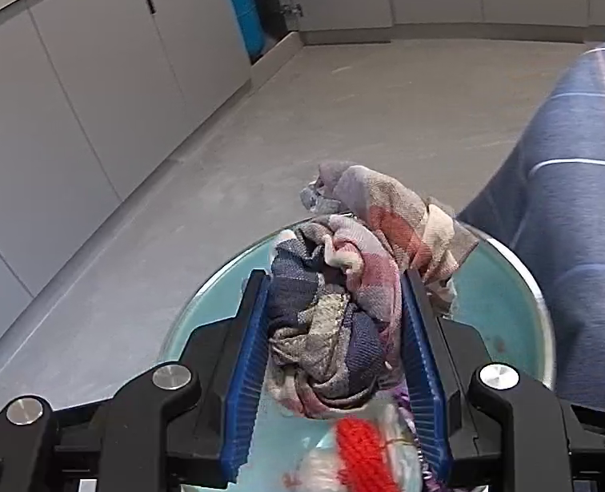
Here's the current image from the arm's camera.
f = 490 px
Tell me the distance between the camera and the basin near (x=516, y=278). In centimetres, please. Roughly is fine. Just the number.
26

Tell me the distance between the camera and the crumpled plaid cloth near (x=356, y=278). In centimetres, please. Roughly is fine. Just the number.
11

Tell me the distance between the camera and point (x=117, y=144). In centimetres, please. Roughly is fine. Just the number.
134

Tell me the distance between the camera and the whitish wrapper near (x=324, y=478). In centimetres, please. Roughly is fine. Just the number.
37

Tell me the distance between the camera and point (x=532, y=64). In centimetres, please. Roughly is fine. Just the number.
157

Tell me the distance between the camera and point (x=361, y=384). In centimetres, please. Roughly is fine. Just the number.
11

